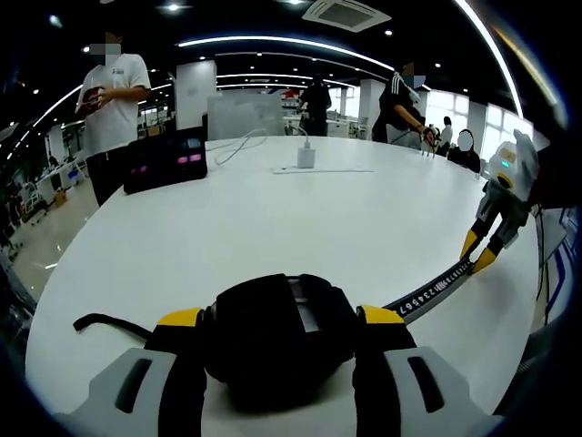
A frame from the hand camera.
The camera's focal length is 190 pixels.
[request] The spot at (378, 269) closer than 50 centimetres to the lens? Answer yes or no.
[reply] yes
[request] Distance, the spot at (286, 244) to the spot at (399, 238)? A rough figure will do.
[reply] 17 centimetres
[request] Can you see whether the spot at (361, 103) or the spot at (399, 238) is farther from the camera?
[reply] the spot at (361, 103)
